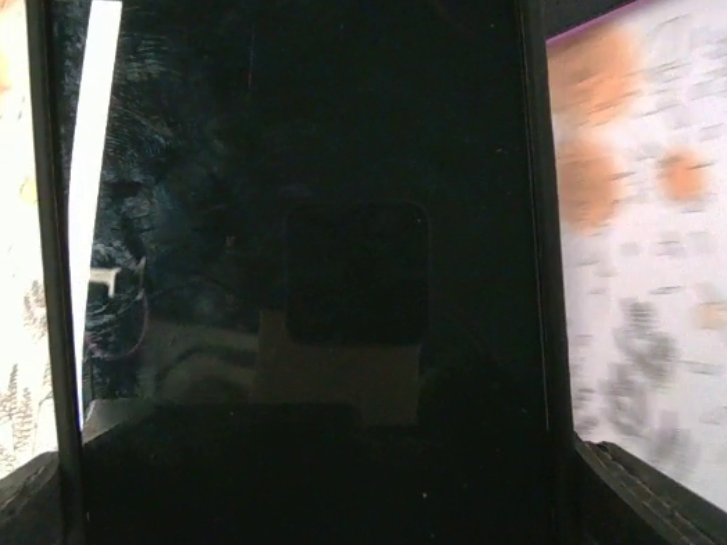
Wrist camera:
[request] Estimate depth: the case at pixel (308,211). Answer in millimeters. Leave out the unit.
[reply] 86
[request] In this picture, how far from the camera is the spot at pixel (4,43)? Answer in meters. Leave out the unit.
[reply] 0.170
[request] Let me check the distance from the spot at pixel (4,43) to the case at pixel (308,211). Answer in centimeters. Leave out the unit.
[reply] 14.3
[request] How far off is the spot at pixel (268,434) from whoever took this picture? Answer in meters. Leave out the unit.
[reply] 0.084
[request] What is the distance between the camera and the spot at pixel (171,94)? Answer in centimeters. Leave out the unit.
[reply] 8.4
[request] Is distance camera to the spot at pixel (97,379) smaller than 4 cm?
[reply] nope
